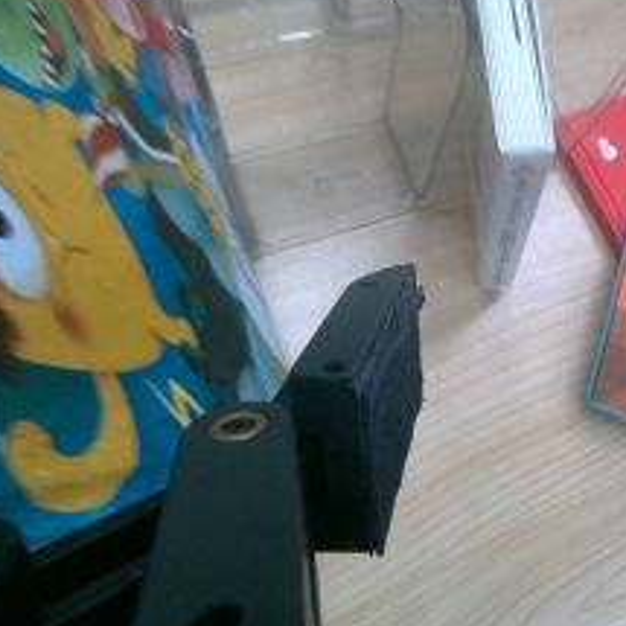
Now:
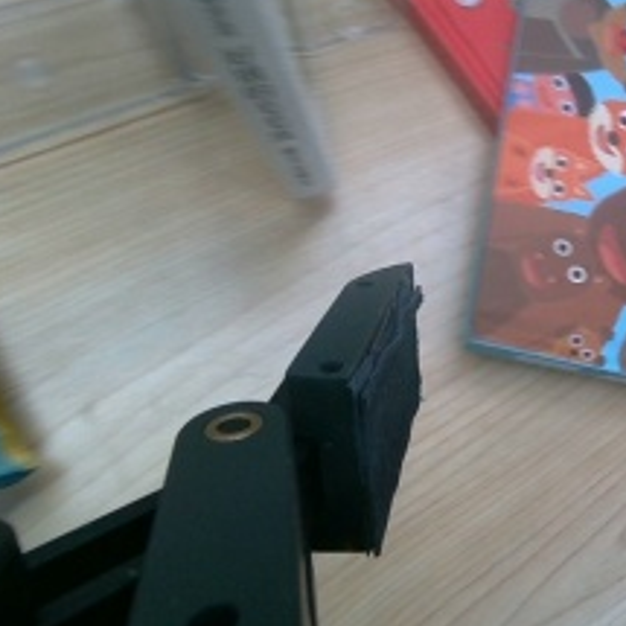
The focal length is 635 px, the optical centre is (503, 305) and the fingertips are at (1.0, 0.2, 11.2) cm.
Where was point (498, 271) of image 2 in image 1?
[614, 358]
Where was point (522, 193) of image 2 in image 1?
out of view
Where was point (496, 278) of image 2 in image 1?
[612, 363]
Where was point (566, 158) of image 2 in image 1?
out of view
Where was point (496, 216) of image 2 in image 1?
[616, 320]
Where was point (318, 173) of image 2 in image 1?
[506, 269]
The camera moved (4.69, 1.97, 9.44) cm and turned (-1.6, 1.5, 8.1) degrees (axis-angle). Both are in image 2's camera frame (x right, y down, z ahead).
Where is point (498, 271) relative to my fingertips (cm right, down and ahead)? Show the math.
Match in image 1: (614, 358)
Lens distortion: small
Corrected for the turn = (614, 358) rotated by (1.6, -1.5, -8.1) degrees = (602, 325)
Parallax in x = 602 - 498 = 104 px
Pixels from centre = 602 - 503 = 99 px
Depth = (focal length * move right - pixels from centre * move ahead) / parallax = (635 * 4.69 - 99 * 9.44) / 104 = (2978.15 - 934.56) / 104 = 2043.59 / 104 = 19.6 cm
Right of the camera = (x - centre x) * depth / focal length = (498 - 503) * 19.6 / 635 = -0.2 cm
Down from the camera = (y - centre y) * depth / focal length = (271 - 305) * 19.6 / 635 = -1.0 cm
Offset = (right, down, depth) - fingertips = (-0.2, -1.0, 19.6) - (1.0, 0.2, 11.2) = (-1.2, -1.2, 8.4) cm
Would closing now pinch that exact spot? no
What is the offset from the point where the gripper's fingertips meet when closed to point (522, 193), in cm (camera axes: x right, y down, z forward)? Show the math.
Match in image 1: out of view, so can't triangulate
Estimated depth: about 20.4 cm
Right of the camera = (x - centre x) * depth / focal length = (522 - 503) * 20.4 / 635 = 0.6 cm
Down from the camera = (y - centre y) * depth / focal length = (193 - 305) * 20.4 / 635 = -3.6 cm
Offset = (right, down, depth) - fingertips = (0.6, -3.6, 20.4) - (1.0, 0.2, 11.2) = (-0.4, -3.8, 9.2) cm
Would closing now pinch that exact spot? no
